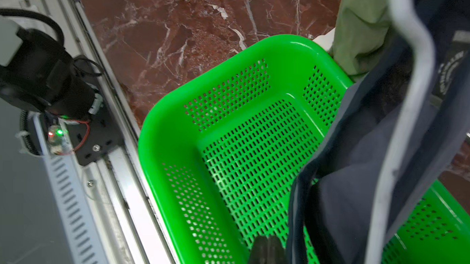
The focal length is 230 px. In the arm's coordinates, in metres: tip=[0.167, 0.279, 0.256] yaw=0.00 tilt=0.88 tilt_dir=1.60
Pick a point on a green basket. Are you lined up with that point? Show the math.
Green basket: at (233, 133)
Where the gripper would land if lowered vertically: (272, 231)
Error right in the image: about -0.065 m
Error up in the image: about 0.135 m
Image right, in the arm's axes = (cos(yaw), sin(yaw)) = (cos(0.00), sin(0.00)) = (1.000, 0.000)
Image up, in the arm's axes = (-sin(yaw), cos(yaw)) = (0.000, 1.000)
Move = error right * image right + error up * image up = -0.065 * (1.000, 0.000) + 0.135 * (0.000, 1.000) = (-0.065, 0.135) m
New position = tip + move = (0.167, 0.279) + (-0.065, 0.135) = (0.102, 0.414) m
Distance to move = sqrt((-0.065)^2 + 0.135^2) = 0.150 m
Lined up (within 0.02 m)? 0.150 >= 0.02, so no
